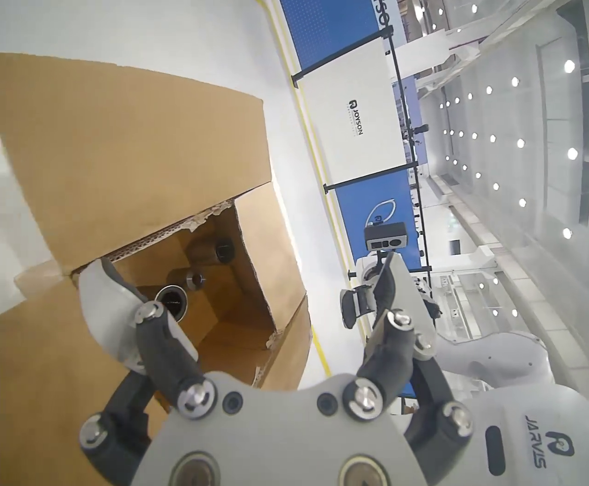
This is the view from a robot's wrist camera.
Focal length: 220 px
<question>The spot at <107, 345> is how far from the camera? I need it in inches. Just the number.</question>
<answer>2.9</answer>
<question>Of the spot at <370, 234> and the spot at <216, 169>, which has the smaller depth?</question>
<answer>spot at <216, 169></answer>
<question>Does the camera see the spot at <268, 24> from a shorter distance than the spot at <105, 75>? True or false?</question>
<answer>false</answer>
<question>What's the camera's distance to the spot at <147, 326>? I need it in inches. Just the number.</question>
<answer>2.8</answer>
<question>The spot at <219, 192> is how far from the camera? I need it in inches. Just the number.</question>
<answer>9.5</answer>
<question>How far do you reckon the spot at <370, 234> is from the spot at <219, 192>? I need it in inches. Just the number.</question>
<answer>10.1</answer>
